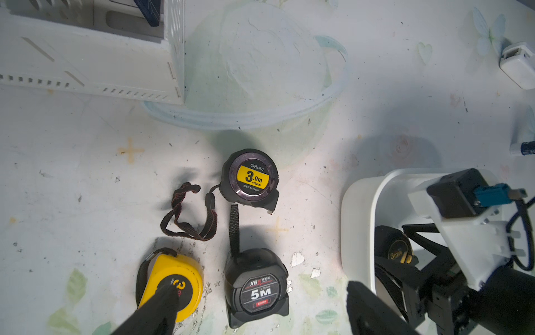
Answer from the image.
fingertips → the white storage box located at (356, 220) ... 17.0 cm
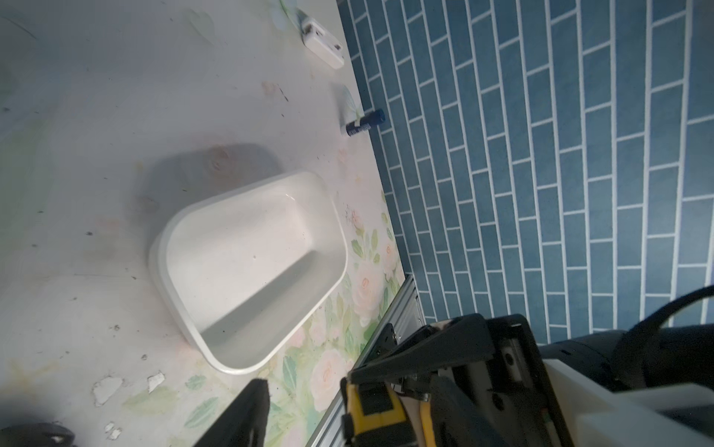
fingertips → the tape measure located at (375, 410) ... 5.6 cm
